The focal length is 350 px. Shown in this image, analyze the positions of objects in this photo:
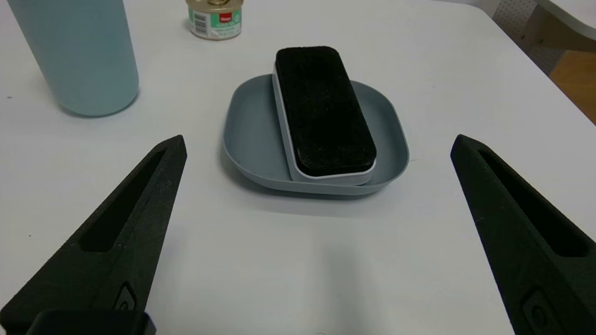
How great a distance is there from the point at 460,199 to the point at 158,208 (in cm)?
23.2

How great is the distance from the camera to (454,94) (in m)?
0.369

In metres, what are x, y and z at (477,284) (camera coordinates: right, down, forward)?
(0.108, 0.070, 0.213)

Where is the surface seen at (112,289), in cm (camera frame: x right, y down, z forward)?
(-3.7, 2.4, 6.8)

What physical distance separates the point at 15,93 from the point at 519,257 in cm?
37.6

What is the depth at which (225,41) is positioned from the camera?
402 millimetres

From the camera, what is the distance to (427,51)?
0.441 meters

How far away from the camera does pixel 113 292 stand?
0.223ft

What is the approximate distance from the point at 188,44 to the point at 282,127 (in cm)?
19.8

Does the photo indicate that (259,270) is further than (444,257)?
No

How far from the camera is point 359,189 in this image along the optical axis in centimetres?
23.3

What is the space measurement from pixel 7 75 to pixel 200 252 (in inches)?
10.69

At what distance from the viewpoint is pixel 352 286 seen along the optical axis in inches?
7.99

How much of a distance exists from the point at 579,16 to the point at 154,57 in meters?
0.702

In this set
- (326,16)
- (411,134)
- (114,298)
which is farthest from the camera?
(326,16)

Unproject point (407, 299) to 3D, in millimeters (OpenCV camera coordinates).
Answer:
(62, 75, 201)

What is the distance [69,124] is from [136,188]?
23.6cm

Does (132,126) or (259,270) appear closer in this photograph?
(259,270)

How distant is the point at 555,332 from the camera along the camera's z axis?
0.070 metres

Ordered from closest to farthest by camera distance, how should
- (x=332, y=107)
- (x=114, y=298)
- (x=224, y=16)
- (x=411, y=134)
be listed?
(x=114, y=298) < (x=332, y=107) < (x=411, y=134) < (x=224, y=16)

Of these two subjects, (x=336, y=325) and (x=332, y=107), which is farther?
(x=332, y=107)

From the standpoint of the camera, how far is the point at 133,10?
0.439m

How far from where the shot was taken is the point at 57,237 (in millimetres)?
203
